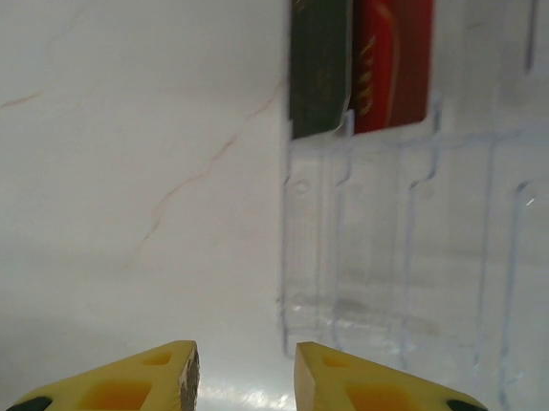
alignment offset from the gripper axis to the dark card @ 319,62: right by 33 mm, up by 62 mm
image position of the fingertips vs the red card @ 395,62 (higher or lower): lower
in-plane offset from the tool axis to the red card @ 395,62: right by 54 mm, up by 64 mm
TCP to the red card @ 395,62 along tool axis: 79 mm
